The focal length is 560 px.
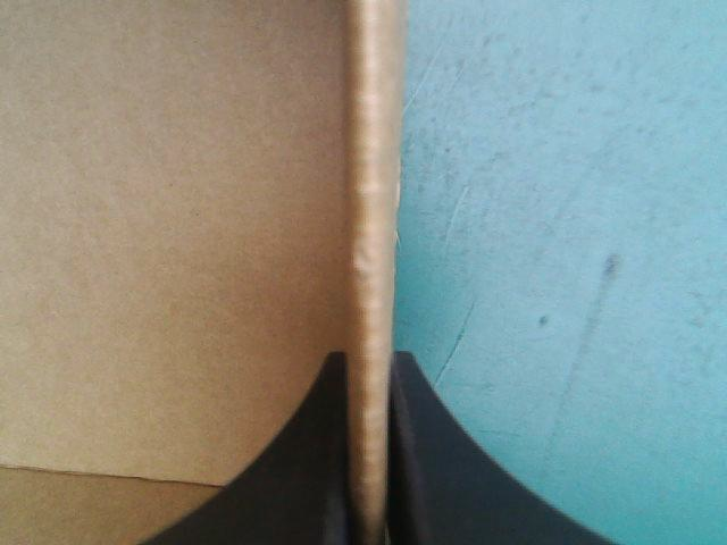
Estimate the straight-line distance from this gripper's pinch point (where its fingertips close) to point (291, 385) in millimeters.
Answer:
58

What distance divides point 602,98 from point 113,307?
0.208 meters

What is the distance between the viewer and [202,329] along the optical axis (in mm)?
172

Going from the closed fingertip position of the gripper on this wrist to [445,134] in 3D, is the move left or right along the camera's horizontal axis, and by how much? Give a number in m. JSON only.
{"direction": "right", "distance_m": 0.035}

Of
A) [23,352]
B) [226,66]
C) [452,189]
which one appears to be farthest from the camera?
[452,189]

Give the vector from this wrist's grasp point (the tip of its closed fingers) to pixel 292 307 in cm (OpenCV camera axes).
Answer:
(-2.2, -1.4, 4.5)

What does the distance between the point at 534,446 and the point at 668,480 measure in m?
0.062

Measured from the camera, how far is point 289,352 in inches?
6.75

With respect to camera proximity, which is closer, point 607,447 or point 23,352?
point 23,352

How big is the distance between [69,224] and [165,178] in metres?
0.033

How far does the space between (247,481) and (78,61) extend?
132 millimetres

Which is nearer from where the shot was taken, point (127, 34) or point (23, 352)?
point (127, 34)

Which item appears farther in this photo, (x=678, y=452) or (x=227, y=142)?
(x=678, y=452)

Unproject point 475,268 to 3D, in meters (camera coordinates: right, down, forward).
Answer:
(0.051, 0.010, 0.251)

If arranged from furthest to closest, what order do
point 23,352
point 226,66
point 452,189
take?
point 452,189 > point 23,352 > point 226,66

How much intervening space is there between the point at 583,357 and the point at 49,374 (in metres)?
0.211

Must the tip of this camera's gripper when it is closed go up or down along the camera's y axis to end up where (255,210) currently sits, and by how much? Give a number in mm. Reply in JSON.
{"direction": "up", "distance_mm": 42}

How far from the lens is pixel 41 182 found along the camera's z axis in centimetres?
16.5

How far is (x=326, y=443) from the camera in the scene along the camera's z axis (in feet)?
0.272

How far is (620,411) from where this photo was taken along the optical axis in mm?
254

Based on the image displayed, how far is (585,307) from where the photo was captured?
0.250 m

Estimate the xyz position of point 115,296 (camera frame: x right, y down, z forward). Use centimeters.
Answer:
(-7.5, 1.5, 17.2)

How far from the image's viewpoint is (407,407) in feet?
0.307

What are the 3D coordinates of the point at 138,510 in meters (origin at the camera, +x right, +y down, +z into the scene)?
(-0.071, 0.083, 0.178)

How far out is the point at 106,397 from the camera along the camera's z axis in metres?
0.181

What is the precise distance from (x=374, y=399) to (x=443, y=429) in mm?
12

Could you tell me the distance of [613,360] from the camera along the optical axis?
252 mm
